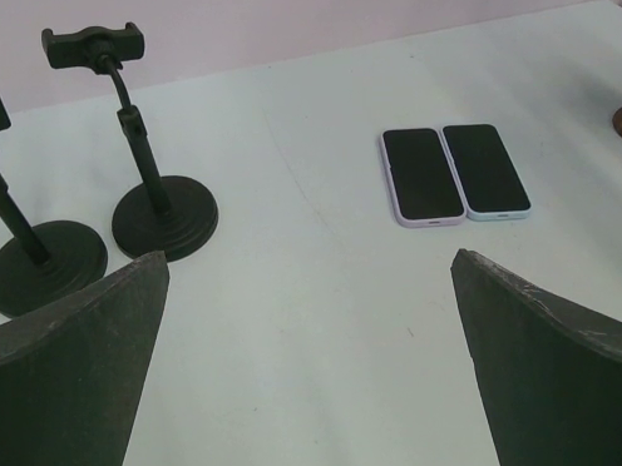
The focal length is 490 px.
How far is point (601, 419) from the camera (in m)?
0.072
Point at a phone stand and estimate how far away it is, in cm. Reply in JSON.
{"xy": [166, 214], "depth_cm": 51.7}
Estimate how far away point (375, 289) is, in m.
0.478
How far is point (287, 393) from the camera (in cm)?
41.2
